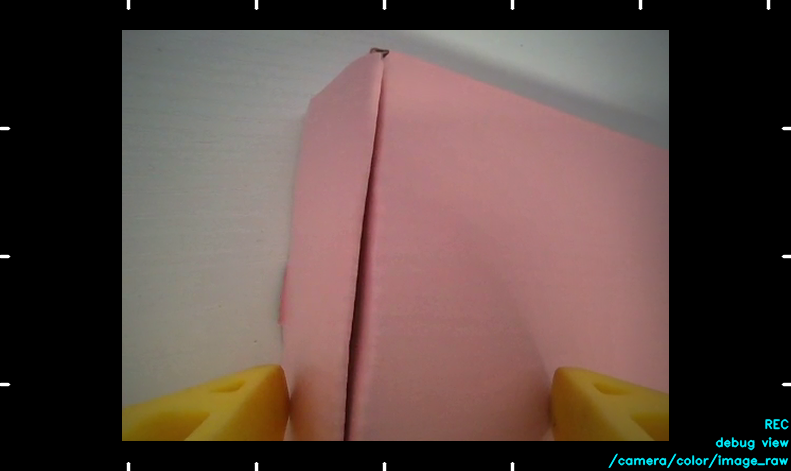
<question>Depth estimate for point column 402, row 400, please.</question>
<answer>Approx. 0.078 m</answer>
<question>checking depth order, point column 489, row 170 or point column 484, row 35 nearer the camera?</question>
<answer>Point column 489, row 170</answer>
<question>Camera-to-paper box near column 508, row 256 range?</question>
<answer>Approx. 0.093 m</answer>
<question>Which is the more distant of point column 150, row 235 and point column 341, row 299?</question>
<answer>Point column 150, row 235</answer>
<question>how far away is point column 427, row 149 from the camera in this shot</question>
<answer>Approx. 0.086 m</answer>
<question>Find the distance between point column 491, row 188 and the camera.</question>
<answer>Approx. 0.093 m</answer>
